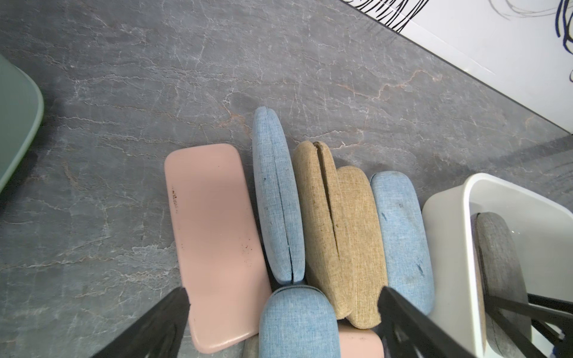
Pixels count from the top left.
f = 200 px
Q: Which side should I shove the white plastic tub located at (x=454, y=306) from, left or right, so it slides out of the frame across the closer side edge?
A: Left.
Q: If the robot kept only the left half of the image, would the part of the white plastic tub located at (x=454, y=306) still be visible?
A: No.
